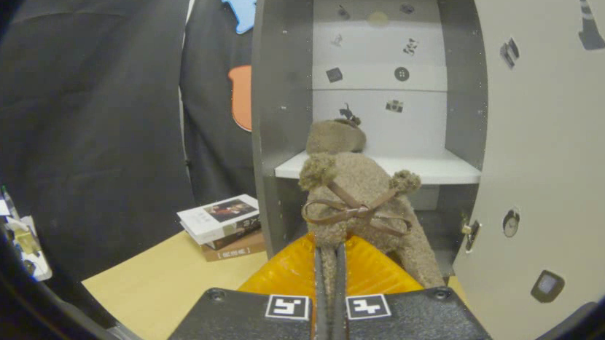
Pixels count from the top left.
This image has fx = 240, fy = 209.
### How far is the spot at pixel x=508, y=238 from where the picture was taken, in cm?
19.6 centimetres.

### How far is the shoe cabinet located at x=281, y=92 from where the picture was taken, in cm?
39.0 centimetres.

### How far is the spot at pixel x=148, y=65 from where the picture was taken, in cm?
74.5 centimetres.

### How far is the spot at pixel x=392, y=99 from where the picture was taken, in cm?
52.1 centimetres.

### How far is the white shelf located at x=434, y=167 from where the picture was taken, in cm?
37.7 centimetres.

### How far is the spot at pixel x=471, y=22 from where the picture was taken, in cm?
24.9 centimetres.

